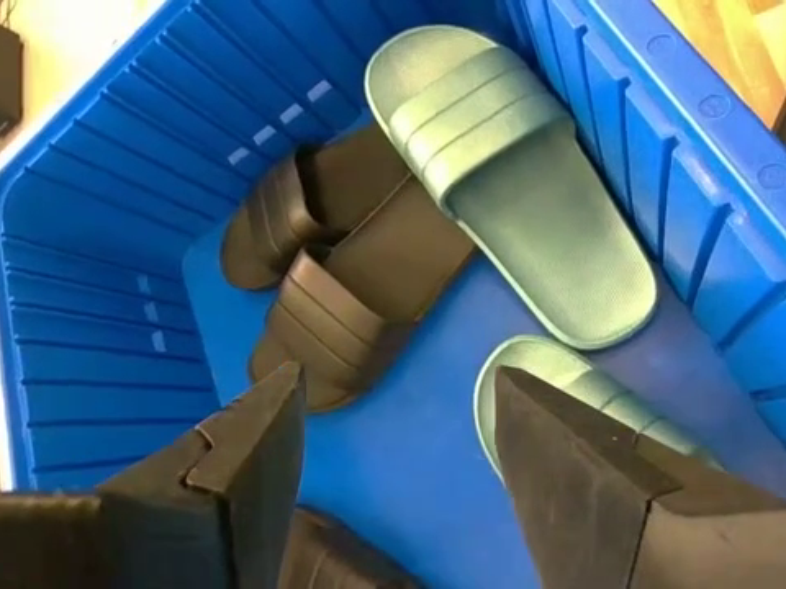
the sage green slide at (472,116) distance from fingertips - 27.6 cm
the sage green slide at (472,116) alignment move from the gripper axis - right: 6.1 cm, then up: 5.0 cm
